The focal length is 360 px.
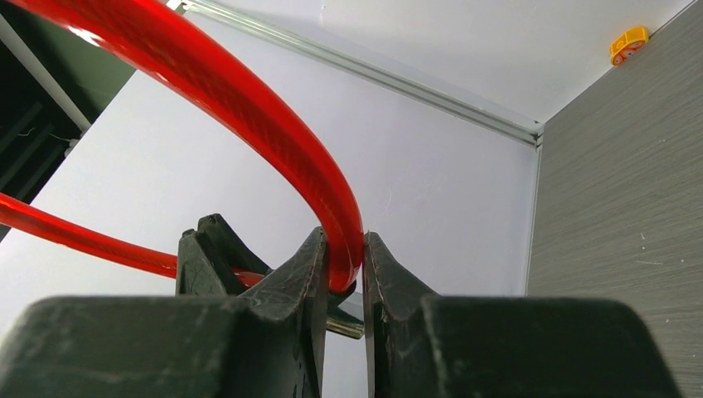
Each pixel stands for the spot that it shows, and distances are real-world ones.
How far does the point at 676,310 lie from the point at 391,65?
2.338 ft

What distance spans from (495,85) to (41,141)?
7.629ft

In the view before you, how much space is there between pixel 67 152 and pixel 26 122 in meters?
0.219

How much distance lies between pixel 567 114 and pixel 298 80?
24.09 inches

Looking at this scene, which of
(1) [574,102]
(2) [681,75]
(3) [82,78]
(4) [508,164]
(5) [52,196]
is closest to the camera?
(2) [681,75]

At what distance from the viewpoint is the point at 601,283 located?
52.1cm

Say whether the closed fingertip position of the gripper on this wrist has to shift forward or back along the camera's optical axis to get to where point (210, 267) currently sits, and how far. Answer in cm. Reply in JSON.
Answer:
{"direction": "forward", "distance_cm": 2.8}

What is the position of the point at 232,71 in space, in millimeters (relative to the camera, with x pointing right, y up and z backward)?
(-24, 26, -72)

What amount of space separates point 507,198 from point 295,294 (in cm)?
86.3

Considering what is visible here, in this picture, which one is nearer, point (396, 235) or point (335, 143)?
point (396, 235)

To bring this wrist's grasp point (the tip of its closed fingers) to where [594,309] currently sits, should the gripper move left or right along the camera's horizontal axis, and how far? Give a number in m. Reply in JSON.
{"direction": "right", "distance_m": 0.027}

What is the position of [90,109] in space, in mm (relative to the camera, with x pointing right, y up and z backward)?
(-1427, 495, -1927)

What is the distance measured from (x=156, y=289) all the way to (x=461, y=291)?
0.586 m

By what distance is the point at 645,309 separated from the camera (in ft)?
1.444

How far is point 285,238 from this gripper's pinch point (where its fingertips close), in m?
0.576

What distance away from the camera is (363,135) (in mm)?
840

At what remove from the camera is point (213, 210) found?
699mm

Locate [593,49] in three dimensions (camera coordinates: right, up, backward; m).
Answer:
(0.464, 0.292, -0.687)

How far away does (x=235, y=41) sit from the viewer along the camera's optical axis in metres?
0.866

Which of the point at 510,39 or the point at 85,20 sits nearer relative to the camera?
the point at 85,20

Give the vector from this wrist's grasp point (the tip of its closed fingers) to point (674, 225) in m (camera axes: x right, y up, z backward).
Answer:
(0.405, -0.016, -0.295)

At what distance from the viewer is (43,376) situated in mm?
30

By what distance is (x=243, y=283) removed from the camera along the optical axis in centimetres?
18.8

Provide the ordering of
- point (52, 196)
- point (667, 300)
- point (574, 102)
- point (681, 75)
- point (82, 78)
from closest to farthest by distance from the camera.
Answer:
1. point (667, 300)
2. point (681, 75)
3. point (52, 196)
4. point (574, 102)
5. point (82, 78)

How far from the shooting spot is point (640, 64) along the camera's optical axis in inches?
24.06

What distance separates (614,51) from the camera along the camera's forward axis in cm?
65.3

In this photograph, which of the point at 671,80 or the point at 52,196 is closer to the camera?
the point at 671,80
